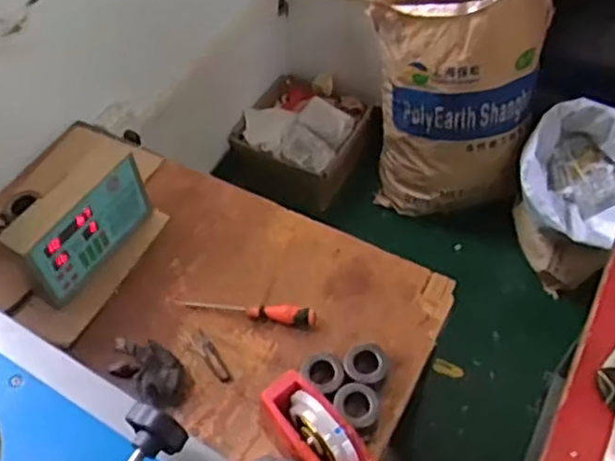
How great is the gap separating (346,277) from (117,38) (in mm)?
703

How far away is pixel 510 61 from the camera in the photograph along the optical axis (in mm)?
1481

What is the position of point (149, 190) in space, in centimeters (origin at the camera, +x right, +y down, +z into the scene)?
(-27.1, -6.8, 113.6)

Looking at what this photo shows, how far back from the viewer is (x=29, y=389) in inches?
28.50

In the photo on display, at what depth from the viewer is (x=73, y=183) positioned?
0.979 metres

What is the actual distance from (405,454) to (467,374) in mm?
264

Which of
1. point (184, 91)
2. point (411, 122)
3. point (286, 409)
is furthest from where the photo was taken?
point (411, 122)

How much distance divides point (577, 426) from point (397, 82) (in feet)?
3.102

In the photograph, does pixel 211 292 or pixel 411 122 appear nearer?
pixel 211 292

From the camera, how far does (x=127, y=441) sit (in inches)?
27.24

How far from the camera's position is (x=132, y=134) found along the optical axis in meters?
1.370

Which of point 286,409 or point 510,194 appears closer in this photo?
point 286,409

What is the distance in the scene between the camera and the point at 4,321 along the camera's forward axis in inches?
30.24

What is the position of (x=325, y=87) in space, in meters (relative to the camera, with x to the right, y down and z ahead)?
(0.052, -0.424, 1.963)

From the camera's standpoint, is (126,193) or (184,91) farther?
(184,91)

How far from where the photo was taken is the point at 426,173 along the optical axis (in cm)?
173.8

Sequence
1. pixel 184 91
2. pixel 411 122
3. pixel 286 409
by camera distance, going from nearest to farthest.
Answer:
pixel 286 409
pixel 184 91
pixel 411 122

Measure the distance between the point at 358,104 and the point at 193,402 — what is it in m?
1.184

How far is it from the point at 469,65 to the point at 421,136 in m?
0.240

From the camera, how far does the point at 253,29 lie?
1.732 metres

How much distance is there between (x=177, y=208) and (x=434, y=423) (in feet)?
2.508

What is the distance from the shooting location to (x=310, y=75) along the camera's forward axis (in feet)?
6.512

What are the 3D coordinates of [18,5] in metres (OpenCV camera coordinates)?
(-0.471, -0.367, 1.058)
